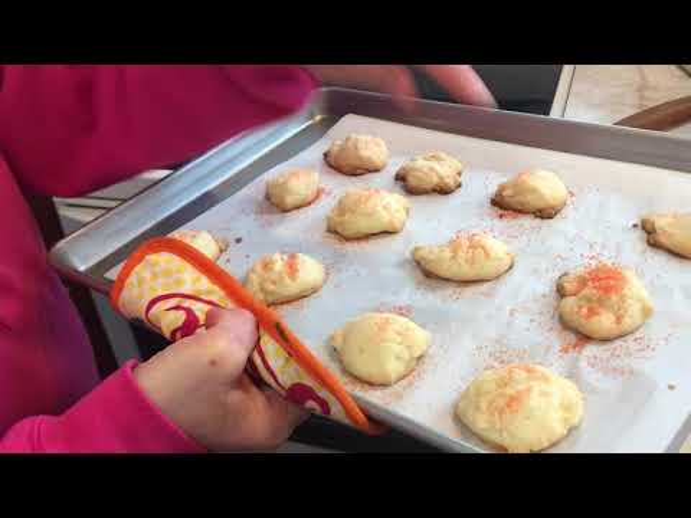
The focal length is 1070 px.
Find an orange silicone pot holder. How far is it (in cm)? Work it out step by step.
Position in the image: (203, 287)
Edge pixels: (128, 258), (382, 428)
Size in pixels = sqrt((382 - 128)^2 + (428 - 258)^2) = 306 px
Real size: about 16.9 cm
Distance from the camera = focal length * real size / size in pixels = 1070 * 16.9 / 306 = 59.1 cm
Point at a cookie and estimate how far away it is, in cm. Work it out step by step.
Position in the image: (521, 407)
Edge pixels: (457, 406), (583, 407)
Size in pixels = sqrt((583 - 457)^2 + (407 - 406)^2) = 126 px
Real size: about 6.7 cm
Distance from the camera = focal length * real size / size in pixels = 1070 * 6.7 / 126 = 56.9 cm
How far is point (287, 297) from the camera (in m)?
0.679
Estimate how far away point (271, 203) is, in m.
0.780
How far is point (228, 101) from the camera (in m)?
0.550
